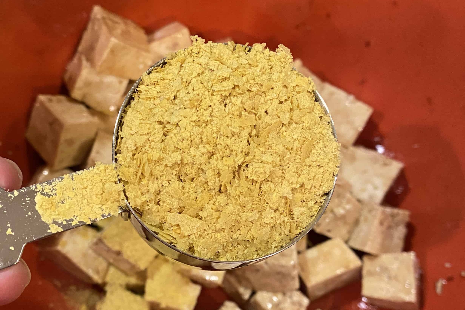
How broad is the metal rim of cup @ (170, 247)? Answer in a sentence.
My estimate is 54 mm.
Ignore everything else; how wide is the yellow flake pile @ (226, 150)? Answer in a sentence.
I'd estimate 51 mm.
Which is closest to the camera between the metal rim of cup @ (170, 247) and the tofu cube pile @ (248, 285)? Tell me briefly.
Looks like the metal rim of cup.
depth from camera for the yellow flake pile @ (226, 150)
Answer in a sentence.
It's about 143 mm away.
